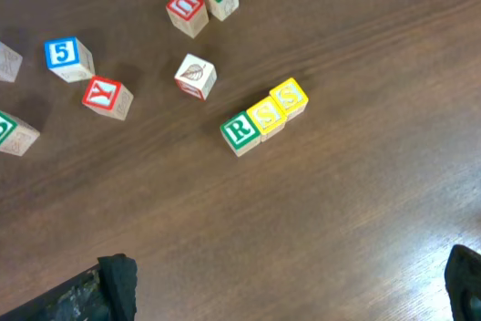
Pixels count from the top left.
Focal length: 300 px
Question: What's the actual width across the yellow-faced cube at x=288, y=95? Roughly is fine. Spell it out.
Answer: Three centimetres

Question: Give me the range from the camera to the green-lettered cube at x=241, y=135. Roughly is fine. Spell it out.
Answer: Twenty-nine centimetres

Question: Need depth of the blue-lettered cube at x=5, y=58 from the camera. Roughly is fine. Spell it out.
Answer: Thirty centimetres

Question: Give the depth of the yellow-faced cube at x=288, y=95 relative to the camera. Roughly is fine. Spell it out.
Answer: Thirty centimetres

